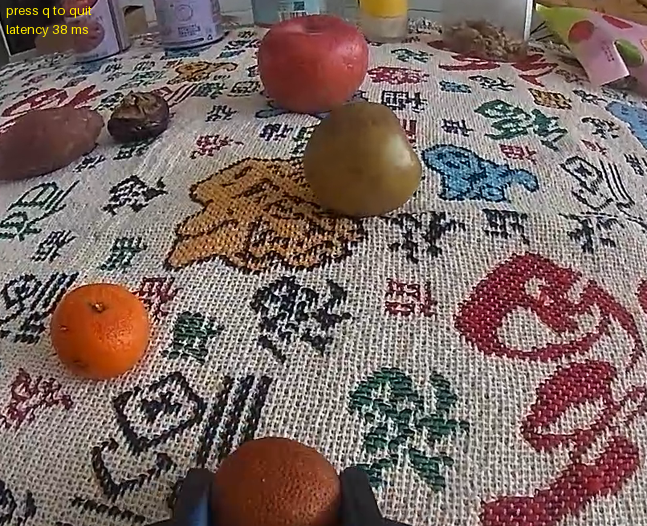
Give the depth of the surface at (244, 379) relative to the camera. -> Around 14.8 cm
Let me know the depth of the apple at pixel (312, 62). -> Around 26.9 cm
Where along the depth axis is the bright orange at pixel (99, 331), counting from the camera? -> Around 13.9 cm
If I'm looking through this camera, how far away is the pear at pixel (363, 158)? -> Around 18.8 cm
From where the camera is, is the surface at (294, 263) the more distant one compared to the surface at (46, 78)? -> No
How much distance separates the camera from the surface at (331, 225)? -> Around 20.5 cm
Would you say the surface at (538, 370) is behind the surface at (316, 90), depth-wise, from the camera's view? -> No
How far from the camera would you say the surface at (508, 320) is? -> Around 16.6 cm
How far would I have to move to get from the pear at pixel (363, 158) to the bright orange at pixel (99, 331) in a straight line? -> Around 11.4 cm
